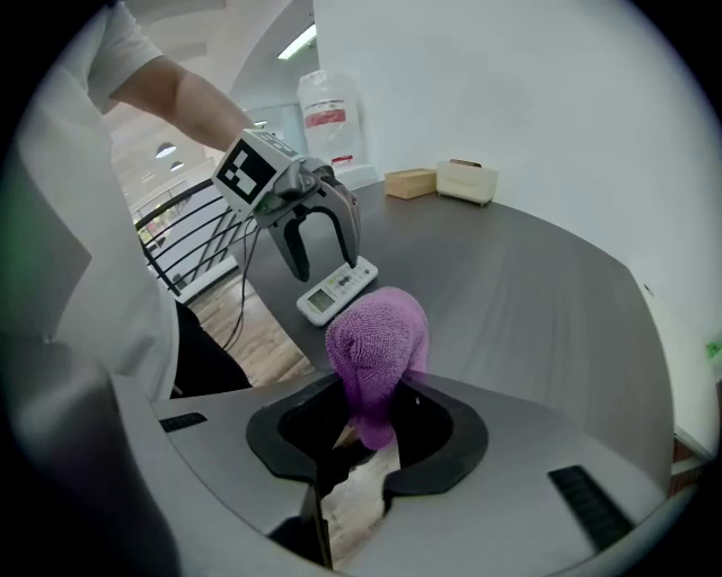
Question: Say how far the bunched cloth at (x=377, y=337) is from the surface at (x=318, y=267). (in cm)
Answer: 26.2 cm

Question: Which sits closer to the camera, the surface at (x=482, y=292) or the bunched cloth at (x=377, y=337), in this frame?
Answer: the bunched cloth at (x=377, y=337)

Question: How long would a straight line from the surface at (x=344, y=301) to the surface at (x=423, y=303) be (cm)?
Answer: 11.2 cm

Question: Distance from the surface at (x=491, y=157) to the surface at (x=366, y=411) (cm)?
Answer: 79.8 cm

